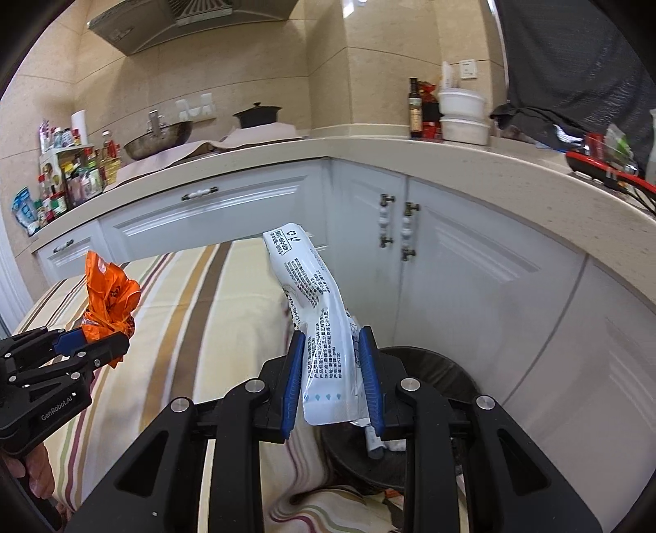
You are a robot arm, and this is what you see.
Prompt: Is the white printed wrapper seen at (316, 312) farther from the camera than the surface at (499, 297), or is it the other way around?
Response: the surface at (499, 297)

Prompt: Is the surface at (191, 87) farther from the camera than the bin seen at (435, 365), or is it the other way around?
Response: the surface at (191, 87)

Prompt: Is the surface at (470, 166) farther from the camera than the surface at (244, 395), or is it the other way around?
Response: the surface at (470, 166)

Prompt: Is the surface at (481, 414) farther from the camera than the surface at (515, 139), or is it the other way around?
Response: the surface at (515, 139)

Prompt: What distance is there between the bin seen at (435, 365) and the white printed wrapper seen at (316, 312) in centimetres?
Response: 38.9 centimetres

